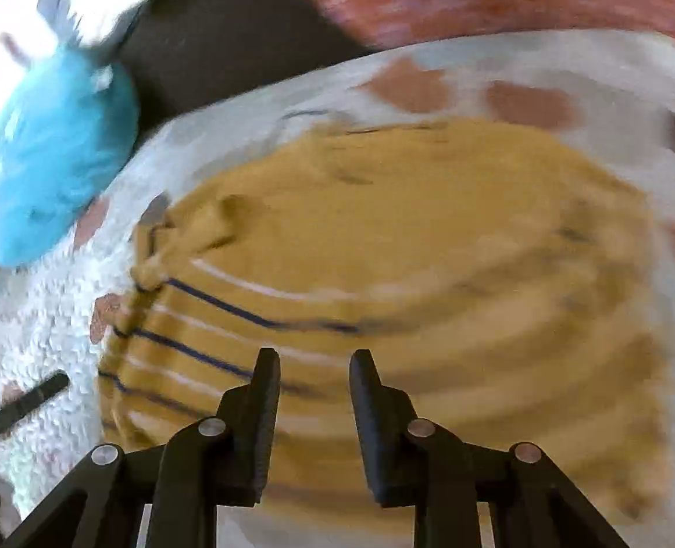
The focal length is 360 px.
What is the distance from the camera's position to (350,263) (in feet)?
0.739

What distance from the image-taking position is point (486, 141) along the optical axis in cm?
22.4

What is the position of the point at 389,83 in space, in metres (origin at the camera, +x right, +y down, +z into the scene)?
(0.055, -0.189, 0.319)

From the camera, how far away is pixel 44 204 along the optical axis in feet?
1.241

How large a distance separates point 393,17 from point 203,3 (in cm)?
22.7

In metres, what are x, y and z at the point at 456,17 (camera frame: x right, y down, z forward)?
(0.137, -0.280, 0.303)

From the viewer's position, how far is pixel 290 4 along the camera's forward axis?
1.040 ft

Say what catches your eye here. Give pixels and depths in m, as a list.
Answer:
- yellow striped garment [406, 284]: 0.199 m
- heart quilt [45, 330]: 0.363 m

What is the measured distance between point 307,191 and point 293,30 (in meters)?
0.239

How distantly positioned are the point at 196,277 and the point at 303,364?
103 millimetres

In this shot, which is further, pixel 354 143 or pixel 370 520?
pixel 354 143

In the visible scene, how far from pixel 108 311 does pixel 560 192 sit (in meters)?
0.422

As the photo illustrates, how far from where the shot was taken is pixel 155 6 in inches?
12.55

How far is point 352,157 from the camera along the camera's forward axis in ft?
0.892

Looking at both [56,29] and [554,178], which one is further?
[56,29]

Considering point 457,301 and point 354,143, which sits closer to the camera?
point 457,301

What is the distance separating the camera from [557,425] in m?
0.134

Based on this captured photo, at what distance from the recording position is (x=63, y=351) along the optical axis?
33.1 cm
